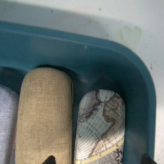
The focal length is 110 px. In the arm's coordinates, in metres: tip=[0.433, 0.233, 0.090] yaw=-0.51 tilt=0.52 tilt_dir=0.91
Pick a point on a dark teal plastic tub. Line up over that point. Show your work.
Dark teal plastic tub: at (135, 77)
Where the gripper would land: (93, 144)
Error right in the image ≈ 0.043 m
Error up in the image ≈ 0.072 m
Image right, in the arm's axes = (cos(yaw), sin(yaw)) = (cos(-0.51), sin(-0.51)) = (0.873, -0.488)
Image up, in the arm's axes = (-sin(yaw), cos(yaw)) = (0.488, 0.873)
Move = error right × image right + error up × image up = 0.043 × (0.873, -0.488) + 0.072 × (0.488, 0.873) = (0.073, 0.042) m
New position = tip + move = (0.433, 0.233) + (0.073, 0.042) = (0.506, 0.275) m
Distance to move = √(0.073² + 0.042²) = 0.084 m
Lined up before moving (within 0.02 m)? 0.084 ≥ 0.02, so no
